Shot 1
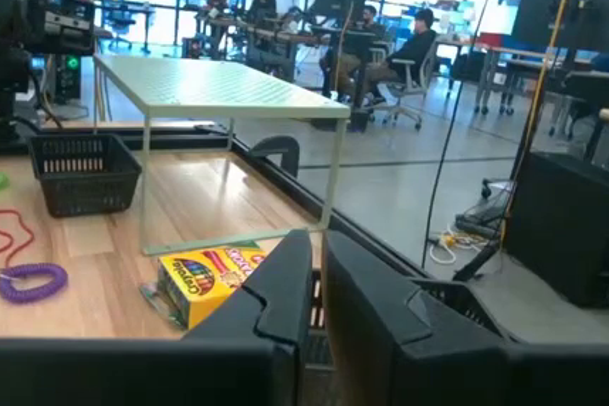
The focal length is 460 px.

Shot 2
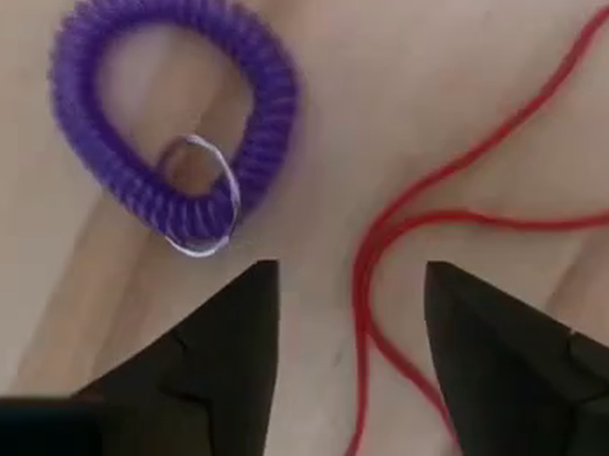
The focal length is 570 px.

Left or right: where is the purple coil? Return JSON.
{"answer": "left"}
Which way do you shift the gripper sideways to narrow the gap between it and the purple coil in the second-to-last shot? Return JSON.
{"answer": "left"}
